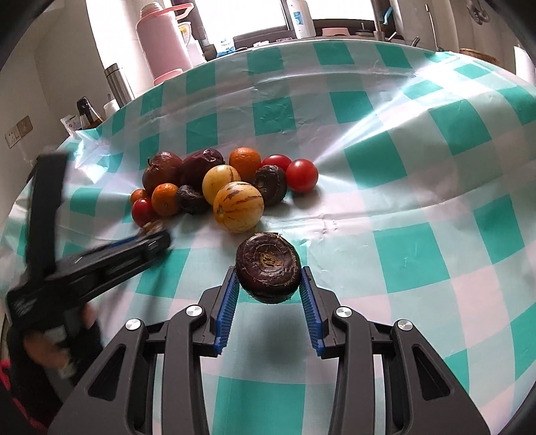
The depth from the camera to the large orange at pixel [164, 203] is 22.7 cm.
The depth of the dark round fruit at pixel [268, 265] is 11.2 cm.
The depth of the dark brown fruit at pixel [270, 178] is 20.1 cm.
